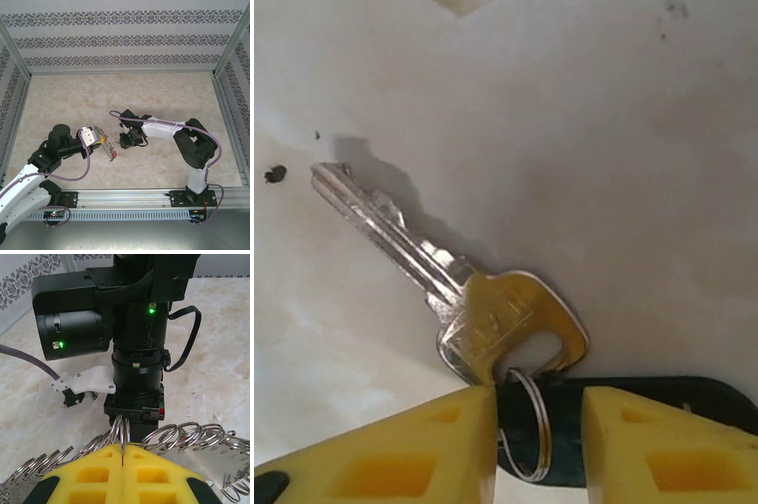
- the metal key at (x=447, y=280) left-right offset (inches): left by 0.6
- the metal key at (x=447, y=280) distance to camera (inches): 3.8
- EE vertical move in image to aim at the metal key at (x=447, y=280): up
